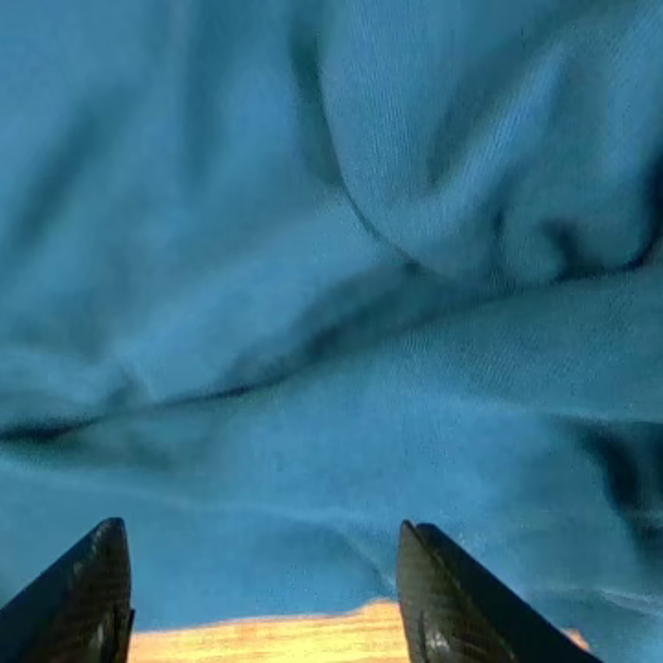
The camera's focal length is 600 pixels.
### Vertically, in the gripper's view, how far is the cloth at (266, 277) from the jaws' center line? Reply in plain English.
Seen from the wrist camera, the cloth at (266, 277) sits off the gripper axis vertically, at 0.2 inches up.

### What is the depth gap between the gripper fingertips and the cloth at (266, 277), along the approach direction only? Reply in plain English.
Only counting the approach direction, the cloth at (266, 277) is forward of the fingertip plane by 4.5 inches.

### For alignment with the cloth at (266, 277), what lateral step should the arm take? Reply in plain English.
The off-center distance of the cloth at (266, 277) from the gripper centerline is 0.2 inches left.

